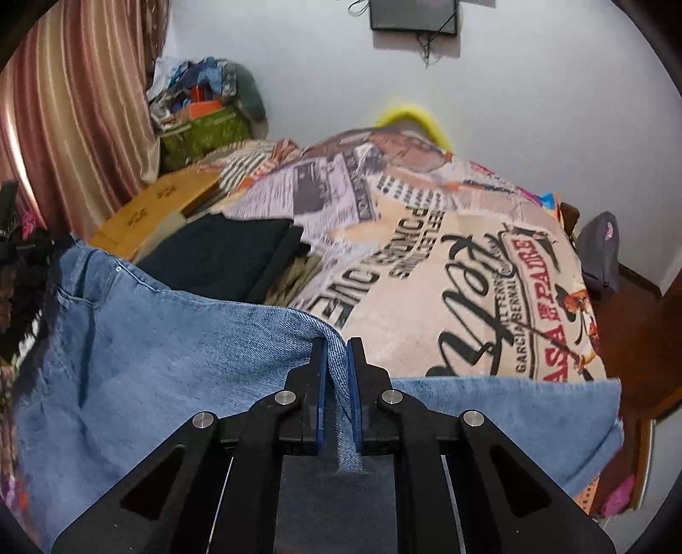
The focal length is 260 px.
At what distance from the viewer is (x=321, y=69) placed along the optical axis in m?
1.05

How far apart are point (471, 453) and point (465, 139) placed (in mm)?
1389

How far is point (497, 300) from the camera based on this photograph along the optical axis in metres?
0.24

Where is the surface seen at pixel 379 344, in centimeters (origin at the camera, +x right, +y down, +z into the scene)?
(4.1, 5.4, 22.5)

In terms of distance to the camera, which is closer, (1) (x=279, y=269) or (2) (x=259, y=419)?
(2) (x=259, y=419)

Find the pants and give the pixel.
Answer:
(171, 350)

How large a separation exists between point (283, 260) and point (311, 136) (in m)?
1.37

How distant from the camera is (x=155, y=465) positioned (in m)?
0.04

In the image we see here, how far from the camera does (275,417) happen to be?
0.07m

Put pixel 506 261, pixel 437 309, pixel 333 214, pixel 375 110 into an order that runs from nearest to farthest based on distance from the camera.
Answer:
1. pixel 437 309
2. pixel 506 261
3. pixel 333 214
4. pixel 375 110

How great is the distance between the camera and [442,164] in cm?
47.7

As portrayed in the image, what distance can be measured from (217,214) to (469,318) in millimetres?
401

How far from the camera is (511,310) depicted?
232 millimetres

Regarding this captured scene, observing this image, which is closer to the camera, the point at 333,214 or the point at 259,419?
the point at 259,419

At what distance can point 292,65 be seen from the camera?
107.8cm

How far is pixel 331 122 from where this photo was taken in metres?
1.28

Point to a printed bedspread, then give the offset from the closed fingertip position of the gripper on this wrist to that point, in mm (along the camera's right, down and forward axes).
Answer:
[448, 273], offset (126, -47, 143)

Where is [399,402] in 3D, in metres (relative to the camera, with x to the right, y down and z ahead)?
(0.020, 0.036, 0.071)

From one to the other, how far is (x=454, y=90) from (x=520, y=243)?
41.72 inches
